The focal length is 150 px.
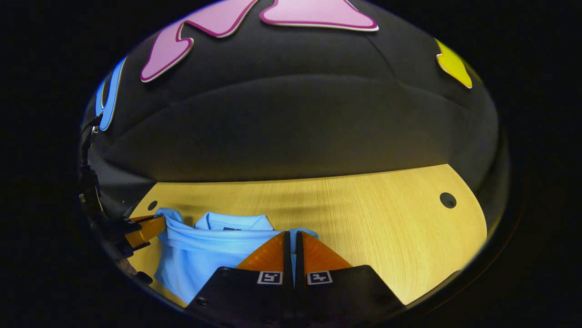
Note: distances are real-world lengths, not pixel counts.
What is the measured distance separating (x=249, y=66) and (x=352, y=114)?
16.8 cm

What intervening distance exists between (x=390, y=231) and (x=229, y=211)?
0.321 meters

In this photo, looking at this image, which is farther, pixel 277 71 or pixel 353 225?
pixel 353 225

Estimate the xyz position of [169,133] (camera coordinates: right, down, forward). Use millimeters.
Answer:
(-253, -81, 218)

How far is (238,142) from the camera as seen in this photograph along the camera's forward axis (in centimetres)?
24.8

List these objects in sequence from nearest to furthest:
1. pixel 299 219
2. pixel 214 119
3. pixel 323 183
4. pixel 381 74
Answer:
pixel 381 74, pixel 214 119, pixel 299 219, pixel 323 183

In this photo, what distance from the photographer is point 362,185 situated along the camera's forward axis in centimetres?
29.1

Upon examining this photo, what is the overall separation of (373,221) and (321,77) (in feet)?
0.878

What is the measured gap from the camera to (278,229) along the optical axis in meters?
0.238

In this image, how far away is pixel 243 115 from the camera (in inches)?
8.03

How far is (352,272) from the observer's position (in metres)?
0.056

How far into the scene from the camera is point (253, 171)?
1.042 ft

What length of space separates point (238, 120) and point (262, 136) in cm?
5.2

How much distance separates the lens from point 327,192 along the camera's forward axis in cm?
29.4

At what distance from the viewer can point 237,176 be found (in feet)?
1.120

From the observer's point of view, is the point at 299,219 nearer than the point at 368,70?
No

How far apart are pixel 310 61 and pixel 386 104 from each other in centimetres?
13.6

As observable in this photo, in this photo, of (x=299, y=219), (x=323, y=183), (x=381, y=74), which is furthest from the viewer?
(x=323, y=183)

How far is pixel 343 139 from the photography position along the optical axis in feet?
0.781

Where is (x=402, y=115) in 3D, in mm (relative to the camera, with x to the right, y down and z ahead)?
(193, -103, 184)

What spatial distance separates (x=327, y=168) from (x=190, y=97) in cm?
30.6

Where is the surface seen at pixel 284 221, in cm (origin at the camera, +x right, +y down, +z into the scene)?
(-1.2, 11.0, 25.1)

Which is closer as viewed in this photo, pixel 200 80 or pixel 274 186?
pixel 200 80
